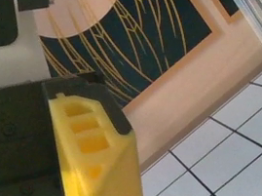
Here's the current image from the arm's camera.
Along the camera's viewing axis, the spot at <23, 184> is 0.18 meters out.
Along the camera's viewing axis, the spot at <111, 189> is 0.12 meters out.
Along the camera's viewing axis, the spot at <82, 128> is 0.14 meters out.
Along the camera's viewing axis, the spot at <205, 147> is 0.69 meters out.
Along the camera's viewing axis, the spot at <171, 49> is 0.79 meters out.
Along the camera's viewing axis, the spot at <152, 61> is 0.78 meters out.
